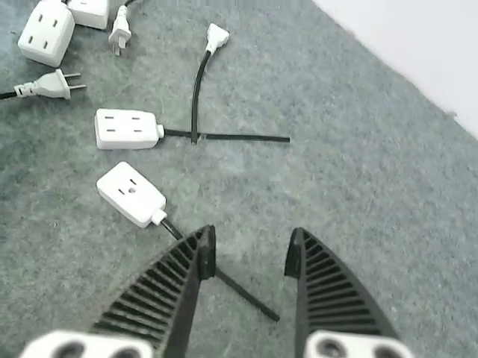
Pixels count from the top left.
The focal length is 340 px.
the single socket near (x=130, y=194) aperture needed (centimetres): 3.2
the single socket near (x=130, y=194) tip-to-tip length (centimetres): 5.6
